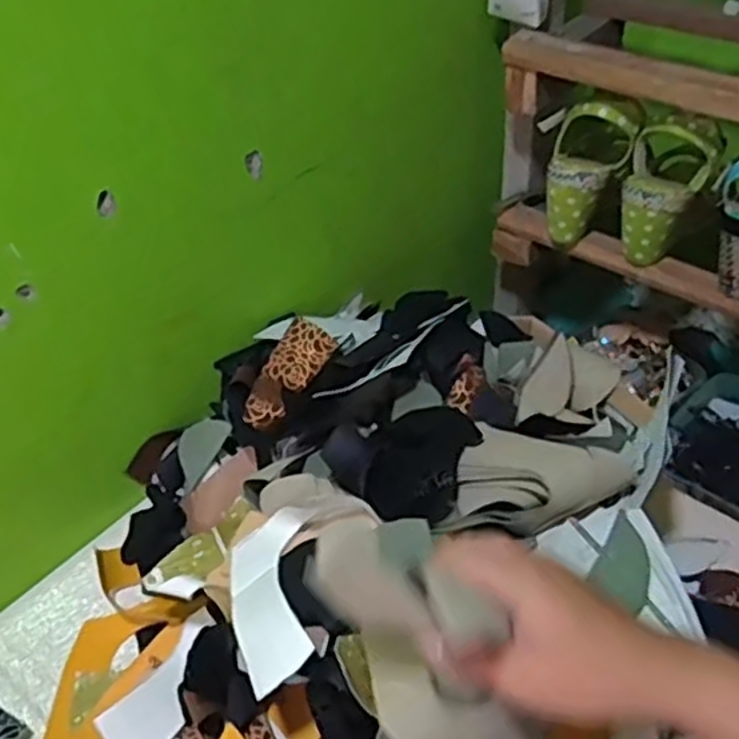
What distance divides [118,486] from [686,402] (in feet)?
2.115

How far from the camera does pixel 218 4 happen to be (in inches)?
25.01

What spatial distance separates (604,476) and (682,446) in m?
0.357

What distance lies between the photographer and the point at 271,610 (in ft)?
1.805

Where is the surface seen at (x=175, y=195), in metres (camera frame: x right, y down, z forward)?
(-0.161, -0.144, 0.670)

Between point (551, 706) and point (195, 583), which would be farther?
point (195, 583)

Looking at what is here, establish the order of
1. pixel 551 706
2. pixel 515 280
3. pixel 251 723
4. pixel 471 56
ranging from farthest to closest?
pixel 515 280 → pixel 471 56 → pixel 251 723 → pixel 551 706

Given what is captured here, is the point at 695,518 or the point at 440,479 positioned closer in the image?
the point at 440,479

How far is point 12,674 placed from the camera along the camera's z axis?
2.197 ft

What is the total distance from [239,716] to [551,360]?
38.6 cm

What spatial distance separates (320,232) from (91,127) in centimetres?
28.8

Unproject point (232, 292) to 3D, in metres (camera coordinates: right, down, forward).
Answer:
(-0.130, -0.073, 0.768)

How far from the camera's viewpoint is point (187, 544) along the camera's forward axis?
0.626 m

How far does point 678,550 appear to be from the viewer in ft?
2.358

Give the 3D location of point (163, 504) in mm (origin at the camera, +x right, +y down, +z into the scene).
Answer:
(-197, 130, 772)

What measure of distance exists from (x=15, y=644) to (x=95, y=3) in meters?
0.521

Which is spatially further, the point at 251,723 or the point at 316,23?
the point at 316,23

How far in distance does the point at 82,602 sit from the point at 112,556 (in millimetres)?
46

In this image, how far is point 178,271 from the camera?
706 millimetres

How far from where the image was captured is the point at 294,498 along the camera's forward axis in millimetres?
607

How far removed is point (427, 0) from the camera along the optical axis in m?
0.825

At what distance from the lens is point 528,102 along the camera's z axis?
850 mm

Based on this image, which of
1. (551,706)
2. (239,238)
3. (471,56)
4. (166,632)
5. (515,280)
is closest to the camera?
(551,706)
